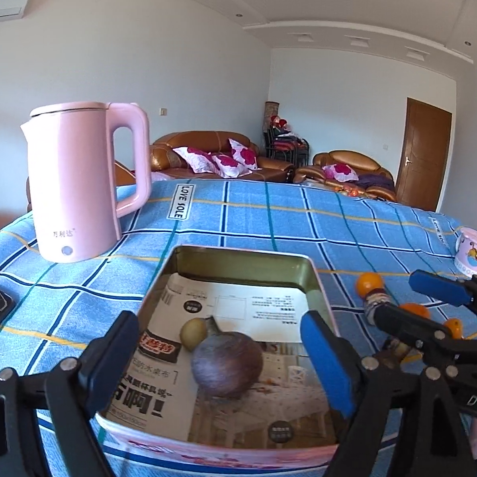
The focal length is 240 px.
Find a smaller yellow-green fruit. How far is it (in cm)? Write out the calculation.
Pixel: (194, 332)
Endpoints: (181, 344), (206, 320)
Size in the image = √((206 − 181)² + (344 − 320)²) = 35 px
True size ≈ 2.8 cm
Distance from the camera = focal length × true size ÷ size in the image = 240 × 2.8 ÷ 35 = 19.2 cm
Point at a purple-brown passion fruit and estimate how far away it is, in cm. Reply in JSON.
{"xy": [227, 369], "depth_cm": 13.8}
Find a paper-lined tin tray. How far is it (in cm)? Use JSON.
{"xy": [241, 256], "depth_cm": 26.0}
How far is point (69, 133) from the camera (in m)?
0.23
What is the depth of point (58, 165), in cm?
24.5
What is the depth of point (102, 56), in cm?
156.5
